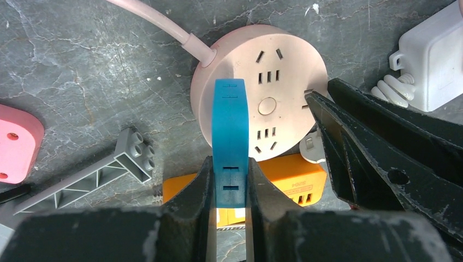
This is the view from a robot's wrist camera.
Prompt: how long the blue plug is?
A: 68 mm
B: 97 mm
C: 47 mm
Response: A

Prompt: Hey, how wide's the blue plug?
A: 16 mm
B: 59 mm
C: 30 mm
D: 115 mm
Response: A

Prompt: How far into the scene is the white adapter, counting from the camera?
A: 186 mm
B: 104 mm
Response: A

